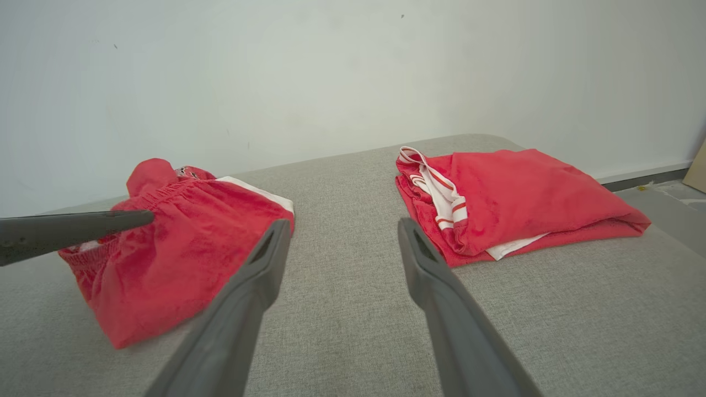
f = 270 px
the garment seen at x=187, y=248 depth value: 22 centimeters
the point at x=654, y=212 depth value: 69 centimeters
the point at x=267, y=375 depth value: 18 centimeters
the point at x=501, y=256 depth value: 23 centimeters
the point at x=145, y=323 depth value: 20 centimeters
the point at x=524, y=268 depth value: 22 centimeters
